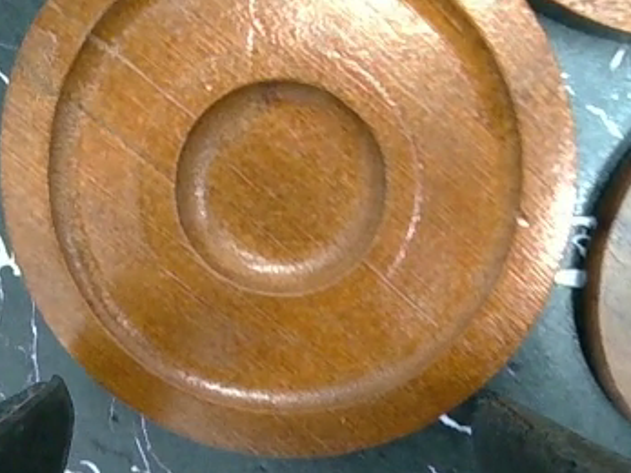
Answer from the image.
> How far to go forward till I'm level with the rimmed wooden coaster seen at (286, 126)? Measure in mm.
30
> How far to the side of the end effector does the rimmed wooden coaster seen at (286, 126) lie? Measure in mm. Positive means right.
4
